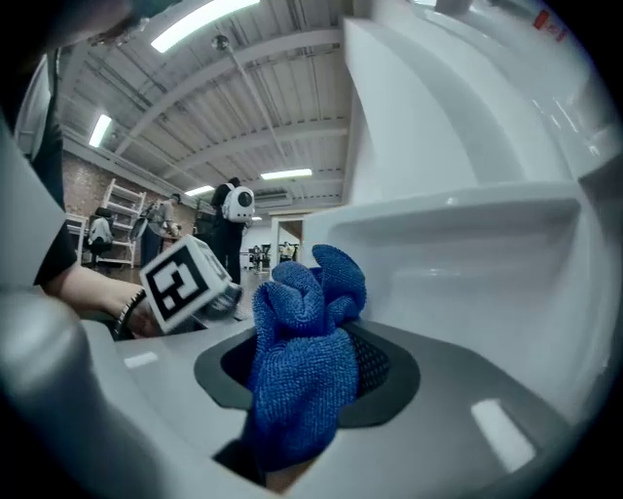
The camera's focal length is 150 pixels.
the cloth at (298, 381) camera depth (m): 0.06
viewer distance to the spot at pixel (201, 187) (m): 3.55
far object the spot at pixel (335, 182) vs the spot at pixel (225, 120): spot at pixel (335, 182)
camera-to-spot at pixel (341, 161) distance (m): 3.25
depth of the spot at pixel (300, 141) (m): 2.66
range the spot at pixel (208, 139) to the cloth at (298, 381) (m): 3.98
